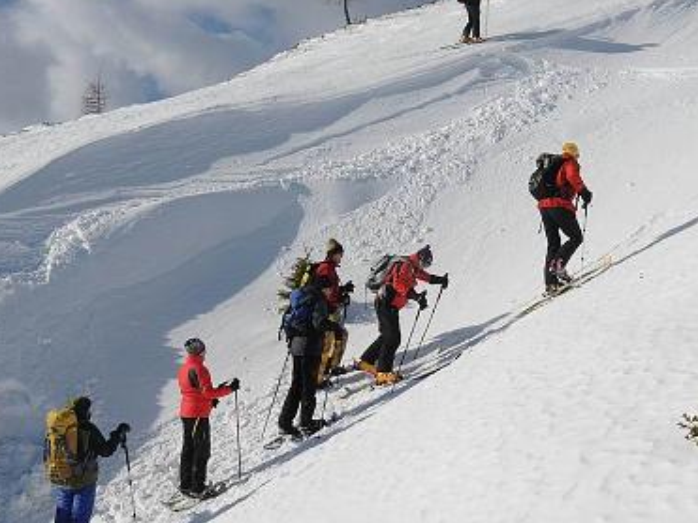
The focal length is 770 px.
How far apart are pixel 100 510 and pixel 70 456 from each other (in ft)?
7.10

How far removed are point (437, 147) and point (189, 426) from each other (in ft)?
39.1

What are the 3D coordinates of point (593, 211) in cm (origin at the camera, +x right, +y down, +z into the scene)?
(560, -115, 1749)

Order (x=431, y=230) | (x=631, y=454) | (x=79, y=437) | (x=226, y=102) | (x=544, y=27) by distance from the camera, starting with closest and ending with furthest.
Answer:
(x=631, y=454) < (x=79, y=437) < (x=431, y=230) < (x=226, y=102) < (x=544, y=27)

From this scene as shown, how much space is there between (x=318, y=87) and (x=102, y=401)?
12968 millimetres

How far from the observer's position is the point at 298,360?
1149cm

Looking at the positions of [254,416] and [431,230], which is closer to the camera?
[254,416]

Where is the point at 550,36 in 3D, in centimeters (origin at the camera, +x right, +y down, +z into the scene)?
(682, -763, 2565)

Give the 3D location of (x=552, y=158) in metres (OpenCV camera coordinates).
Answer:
(3.32, -1.68, 12.44)

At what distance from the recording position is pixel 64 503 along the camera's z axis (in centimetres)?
976

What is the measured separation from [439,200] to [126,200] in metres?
7.43

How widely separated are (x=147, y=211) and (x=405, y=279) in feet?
24.6

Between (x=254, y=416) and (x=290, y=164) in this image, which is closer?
(x=254, y=416)

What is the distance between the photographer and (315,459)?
10.0 meters

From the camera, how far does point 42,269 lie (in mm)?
15384

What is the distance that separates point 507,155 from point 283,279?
7235 mm

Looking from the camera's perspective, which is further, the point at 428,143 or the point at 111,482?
the point at 428,143

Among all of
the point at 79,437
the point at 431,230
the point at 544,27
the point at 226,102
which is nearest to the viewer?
the point at 79,437

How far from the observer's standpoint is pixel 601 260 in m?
13.4

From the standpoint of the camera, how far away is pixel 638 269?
1087 centimetres

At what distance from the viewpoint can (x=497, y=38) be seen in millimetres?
26125

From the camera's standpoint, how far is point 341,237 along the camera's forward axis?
1773 centimetres

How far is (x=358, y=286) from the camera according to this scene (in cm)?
1620
